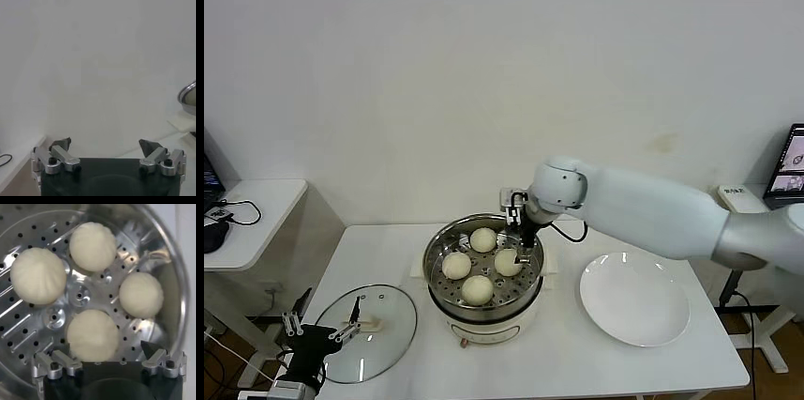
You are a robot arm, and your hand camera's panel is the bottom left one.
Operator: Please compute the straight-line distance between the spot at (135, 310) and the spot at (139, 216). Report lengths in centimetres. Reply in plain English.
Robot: distance from the spot at (135, 310) to the spot at (139, 216) is roughly 14.3 cm
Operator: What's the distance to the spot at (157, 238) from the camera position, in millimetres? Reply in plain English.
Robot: The camera sees the spot at (157, 238) at a depth of 277 mm.
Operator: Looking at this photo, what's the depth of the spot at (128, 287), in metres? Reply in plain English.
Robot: From the lens, the spot at (128, 287) is about 0.277 m away.
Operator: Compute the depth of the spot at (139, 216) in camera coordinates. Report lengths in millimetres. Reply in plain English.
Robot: In camera coordinates, the spot at (139, 216) has a depth of 268 mm.
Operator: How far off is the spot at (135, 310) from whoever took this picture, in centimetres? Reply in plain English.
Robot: The spot at (135, 310) appears at a camera distance of 27.4 cm.
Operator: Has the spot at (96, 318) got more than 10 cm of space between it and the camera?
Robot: Yes
